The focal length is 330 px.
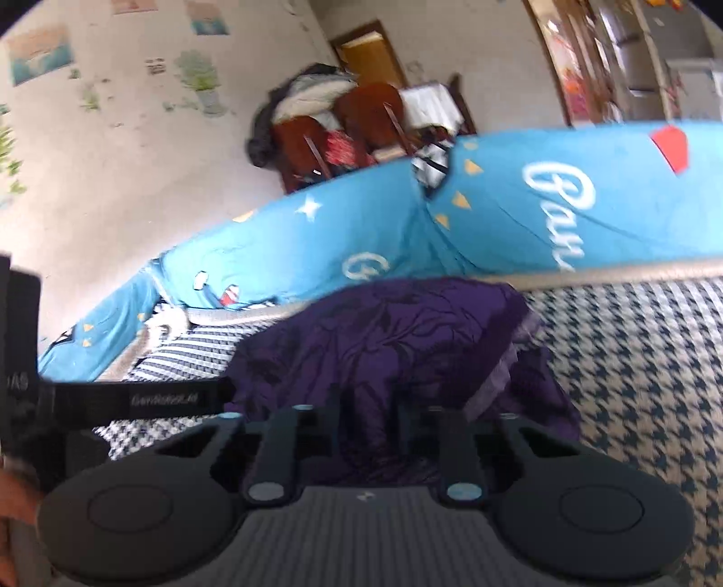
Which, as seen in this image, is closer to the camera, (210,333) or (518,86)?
(210,333)

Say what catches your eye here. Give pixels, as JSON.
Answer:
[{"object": "purple garment", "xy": [398, 342]}]

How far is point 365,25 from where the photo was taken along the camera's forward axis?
3063 mm

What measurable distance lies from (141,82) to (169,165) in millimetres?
485

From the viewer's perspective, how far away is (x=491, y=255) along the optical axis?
1.316 feet

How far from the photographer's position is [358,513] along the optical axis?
52 millimetres

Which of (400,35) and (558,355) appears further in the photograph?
(400,35)

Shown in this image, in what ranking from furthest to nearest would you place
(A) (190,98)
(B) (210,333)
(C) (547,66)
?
(C) (547,66) > (A) (190,98) > (B) (210,333)

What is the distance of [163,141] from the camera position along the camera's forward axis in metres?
1.19

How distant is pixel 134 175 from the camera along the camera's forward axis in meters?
1.08

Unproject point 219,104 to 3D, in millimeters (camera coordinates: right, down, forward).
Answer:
(-793, -1151, 1468)

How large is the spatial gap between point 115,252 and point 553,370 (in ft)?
4.54

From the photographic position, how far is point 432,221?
422mm

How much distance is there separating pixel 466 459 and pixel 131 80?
1805 mm

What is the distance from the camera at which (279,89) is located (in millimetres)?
1369

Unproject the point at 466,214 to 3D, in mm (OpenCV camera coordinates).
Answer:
(130, -125, 399)

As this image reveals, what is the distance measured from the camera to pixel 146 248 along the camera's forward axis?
3.757 ft

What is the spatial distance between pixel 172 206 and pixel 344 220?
1167 millimetres
